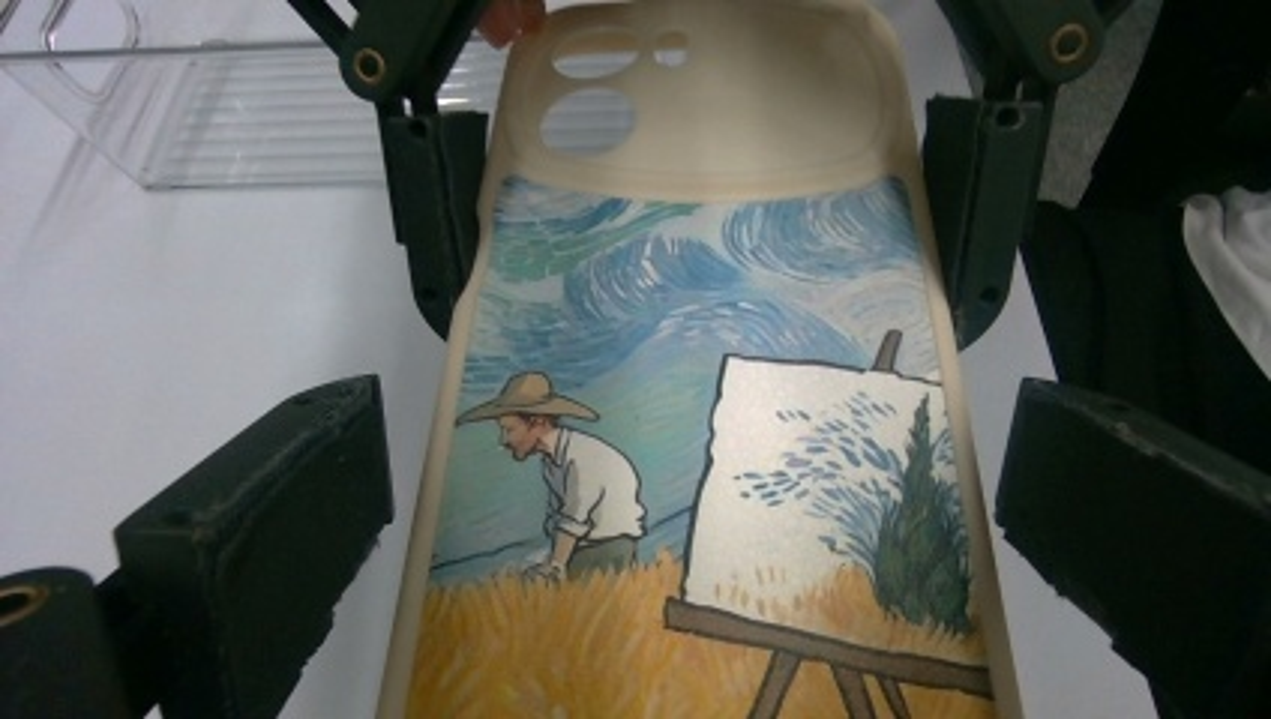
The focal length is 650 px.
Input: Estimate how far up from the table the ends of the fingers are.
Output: about 4.8 inches
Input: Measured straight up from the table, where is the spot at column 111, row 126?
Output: about 0.7 inches
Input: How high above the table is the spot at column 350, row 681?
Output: about 0.0 inches
